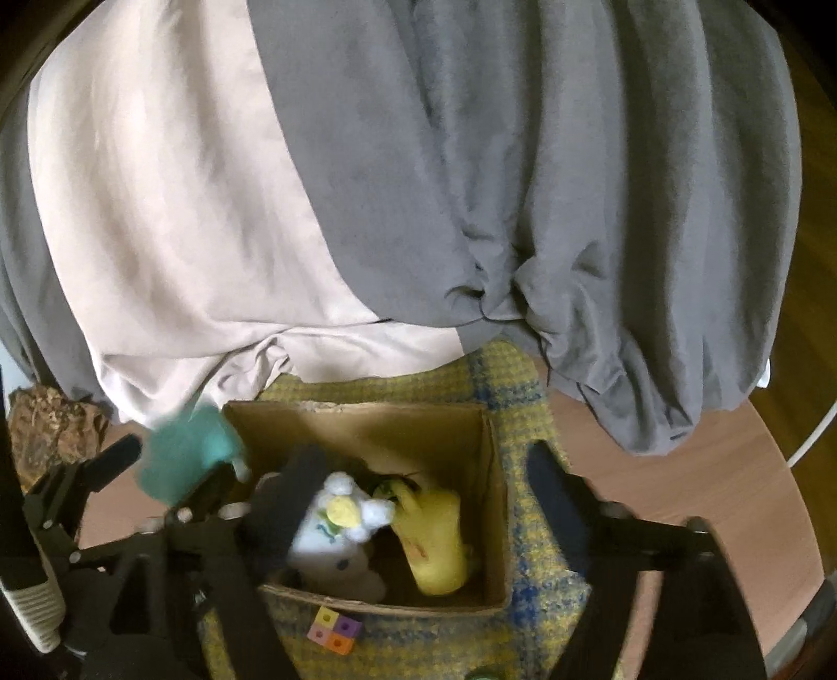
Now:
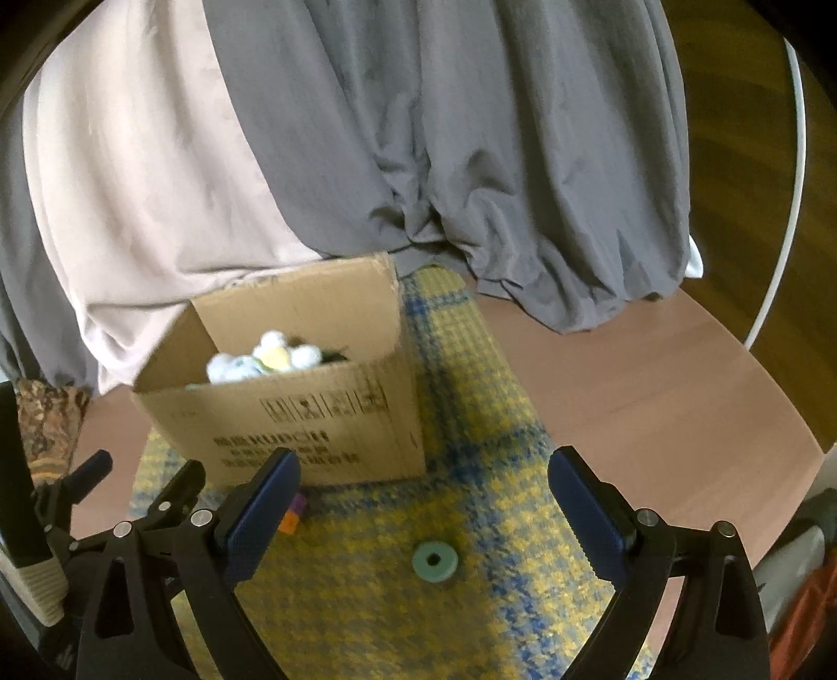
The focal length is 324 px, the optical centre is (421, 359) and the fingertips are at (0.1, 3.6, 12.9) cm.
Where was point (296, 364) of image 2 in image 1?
[370, 522]
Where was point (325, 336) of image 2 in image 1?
[395, 461]
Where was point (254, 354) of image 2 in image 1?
[319, 505]
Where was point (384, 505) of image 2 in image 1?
[442, 638]
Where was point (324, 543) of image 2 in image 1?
[379, 665]
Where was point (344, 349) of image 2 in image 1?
[414, 473]
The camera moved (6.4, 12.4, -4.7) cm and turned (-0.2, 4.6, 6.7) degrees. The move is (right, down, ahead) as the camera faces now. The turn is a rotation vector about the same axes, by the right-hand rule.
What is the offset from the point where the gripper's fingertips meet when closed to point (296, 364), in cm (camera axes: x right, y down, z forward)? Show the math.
In image 1: (370, 522)
Lens distortion: too large to triangulate
Depth by eye ≈ 26.7 cm
Right of the camera ≈ -10.9 cm
Down from the camera ≈ 0.5 cm
Offset = (right, down, depth) - fingertips = (-10.9, 0.5, 26.7) - (0.1, 3.6, 12.9) = (-11.0, -3.1, 13.8) cm
Between the fingers? no
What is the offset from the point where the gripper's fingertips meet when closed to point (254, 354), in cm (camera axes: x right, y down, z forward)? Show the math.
In image 1: (319, 505)
Lens distortion: too large to triangulate
Depth by eye ≈ 26.4 cm
Right of the camera ≈ -15.1 cm
Down from the camera ≈ -0.4 cm
Offset = (right, down, depth) - fingertips = (-15.1, -0.4, 26.4) - (0.1, 3.6, 12.9) = (-15.2, -4.0, 13.5) cm
Between the fingers? no
